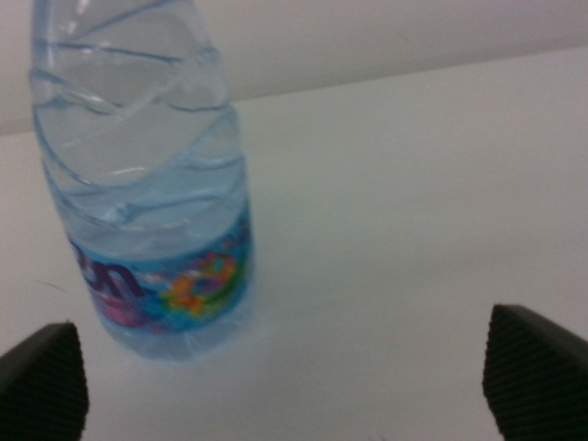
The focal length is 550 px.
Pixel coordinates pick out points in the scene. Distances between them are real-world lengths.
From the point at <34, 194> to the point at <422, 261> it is 214 mm.
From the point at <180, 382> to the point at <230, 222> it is 76 mm.
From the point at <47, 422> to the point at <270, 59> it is 382 mm.
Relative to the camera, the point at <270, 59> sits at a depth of 446 mm.
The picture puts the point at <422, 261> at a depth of 266 mm.
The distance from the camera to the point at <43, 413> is 103 mm.
